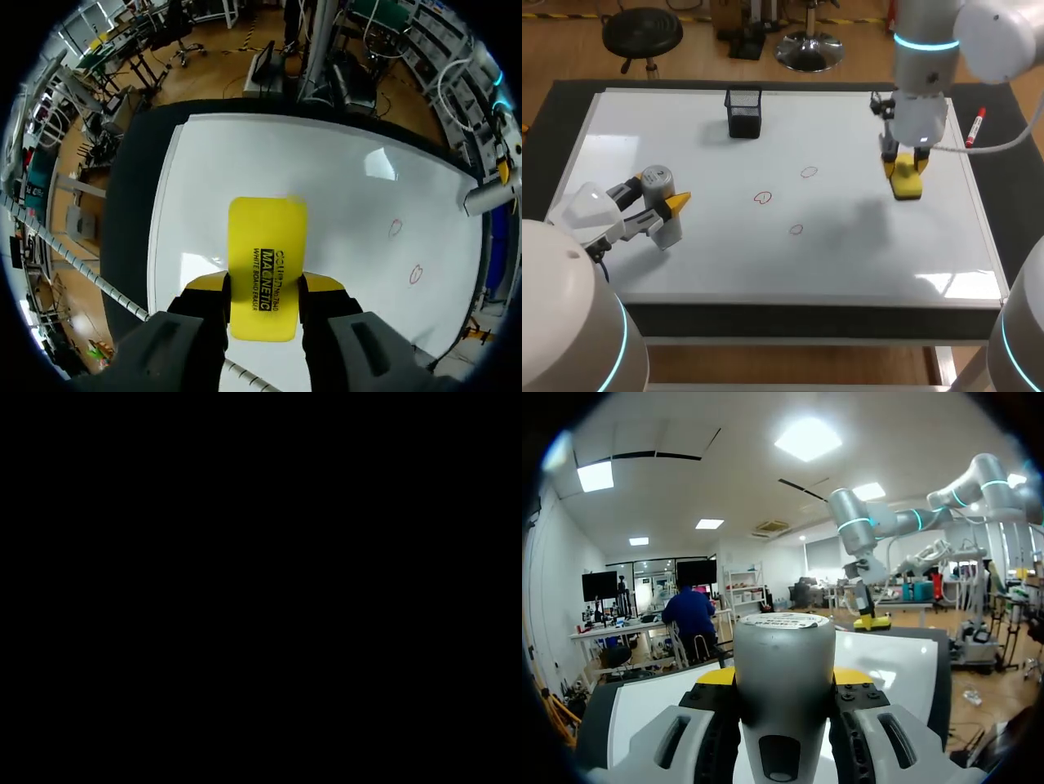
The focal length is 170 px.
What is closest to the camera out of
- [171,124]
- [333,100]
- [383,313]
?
[383,313]

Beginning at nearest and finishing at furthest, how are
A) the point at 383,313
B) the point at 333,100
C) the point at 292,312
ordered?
the point at 292,312, the point at 383,313, the point at 333,100

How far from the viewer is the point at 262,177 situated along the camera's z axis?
23.5 cm

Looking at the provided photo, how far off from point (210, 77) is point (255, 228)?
1.75 m

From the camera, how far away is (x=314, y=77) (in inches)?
31.35

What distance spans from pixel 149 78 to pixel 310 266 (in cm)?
239.1

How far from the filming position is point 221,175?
23.8 cm

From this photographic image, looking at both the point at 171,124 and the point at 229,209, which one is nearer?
the point at 229,209

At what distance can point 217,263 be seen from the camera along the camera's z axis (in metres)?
0.21

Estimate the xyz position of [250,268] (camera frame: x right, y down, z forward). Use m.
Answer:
(-0.009, 0.039, 0.093)

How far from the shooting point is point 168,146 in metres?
0.26

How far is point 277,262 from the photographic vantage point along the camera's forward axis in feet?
0.30

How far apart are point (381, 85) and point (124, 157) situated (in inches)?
83.25

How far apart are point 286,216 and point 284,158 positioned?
160 mm

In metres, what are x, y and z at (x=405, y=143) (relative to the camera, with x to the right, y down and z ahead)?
(0.280, -0.113, 0.243)

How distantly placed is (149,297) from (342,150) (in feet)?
1.29

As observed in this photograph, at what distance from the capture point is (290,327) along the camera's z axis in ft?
0.30

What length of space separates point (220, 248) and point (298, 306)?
151 mm

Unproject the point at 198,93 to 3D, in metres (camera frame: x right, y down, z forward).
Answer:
(-0.592, -0.946, 1.234)

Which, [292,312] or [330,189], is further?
[330,189]

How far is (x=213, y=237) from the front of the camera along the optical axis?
221 millimetres

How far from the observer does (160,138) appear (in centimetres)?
26.1
